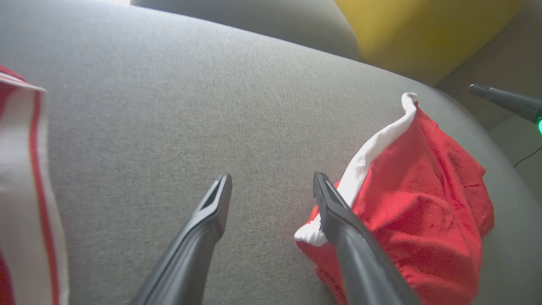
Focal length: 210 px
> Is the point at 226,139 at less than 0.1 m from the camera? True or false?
False
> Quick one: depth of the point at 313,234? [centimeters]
About 12.4 cm
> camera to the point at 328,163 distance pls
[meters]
About 0.204 m
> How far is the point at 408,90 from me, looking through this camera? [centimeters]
About 38.4 cm
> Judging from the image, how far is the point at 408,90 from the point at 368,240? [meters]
About 0.417 m
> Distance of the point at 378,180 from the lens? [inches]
About 6.6 in
